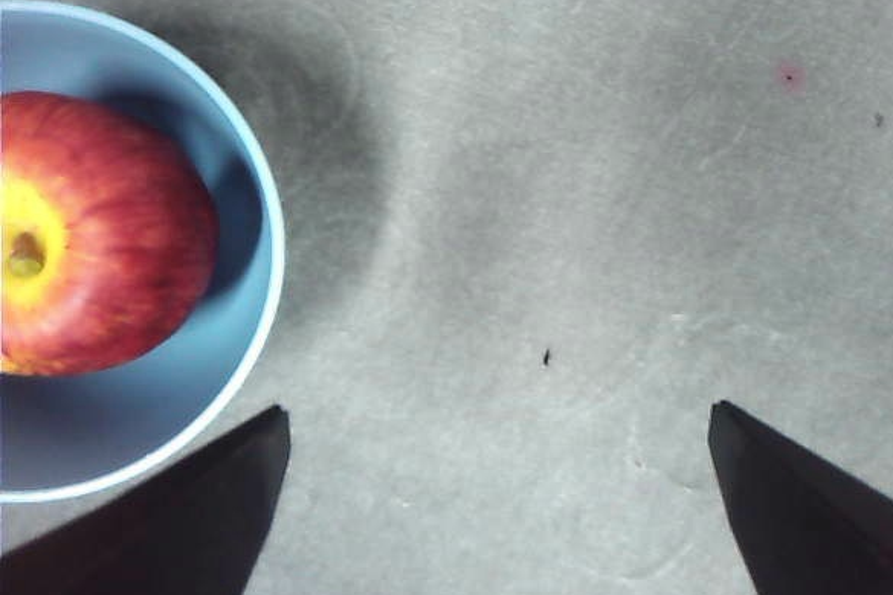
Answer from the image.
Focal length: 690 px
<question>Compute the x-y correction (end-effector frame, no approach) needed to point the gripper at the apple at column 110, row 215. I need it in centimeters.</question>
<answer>Approximately 9.2 cm to the left and 2.3 cm up.</answer>
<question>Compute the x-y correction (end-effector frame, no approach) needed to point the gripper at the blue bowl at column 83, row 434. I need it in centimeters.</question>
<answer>Approximately 11.6 cm to the left and 4.1 cm down.</answer>
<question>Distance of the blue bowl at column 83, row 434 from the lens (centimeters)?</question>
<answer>Depth: 19.0 cm.</answer>
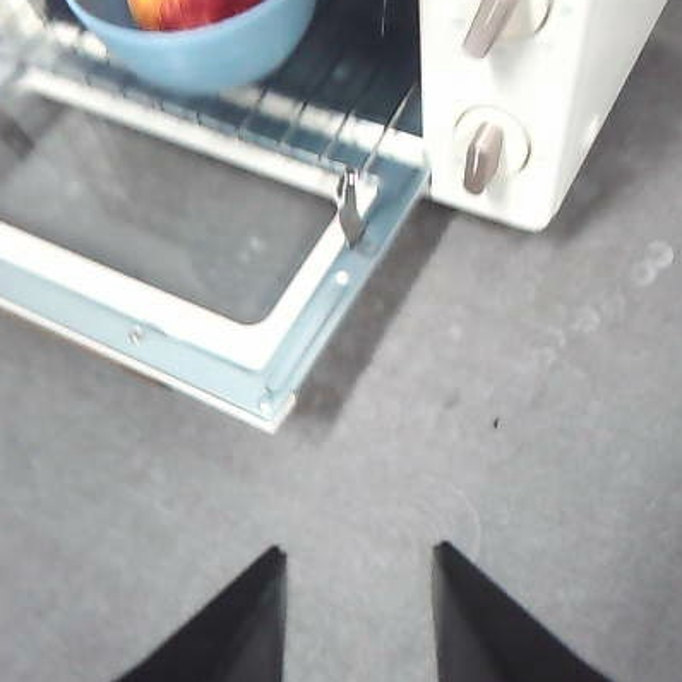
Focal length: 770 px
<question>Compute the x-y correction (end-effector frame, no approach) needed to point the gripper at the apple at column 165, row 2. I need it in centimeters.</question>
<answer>Approximately 8.8 cm to the left and 10.7 cm up.</answer>
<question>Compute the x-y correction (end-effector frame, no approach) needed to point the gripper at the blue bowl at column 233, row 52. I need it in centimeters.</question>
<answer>Approximately 5.5 cm to the left and 8.5 cm up.</answer>
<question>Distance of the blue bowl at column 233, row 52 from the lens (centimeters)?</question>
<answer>Depth: 34.6 cm.</answer>
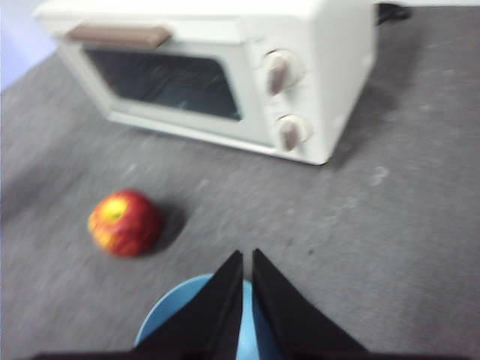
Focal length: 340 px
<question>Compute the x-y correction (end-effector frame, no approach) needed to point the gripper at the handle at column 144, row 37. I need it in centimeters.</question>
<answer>Approximately 9.6 cm to the left and 8.0 cm up.</answer>
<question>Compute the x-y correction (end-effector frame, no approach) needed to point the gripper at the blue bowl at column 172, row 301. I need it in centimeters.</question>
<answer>Approximately 6.5 cm to the left and 13.7 cm down.</answer>
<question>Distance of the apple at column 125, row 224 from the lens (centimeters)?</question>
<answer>Depth: 35.5 cm.</answer>
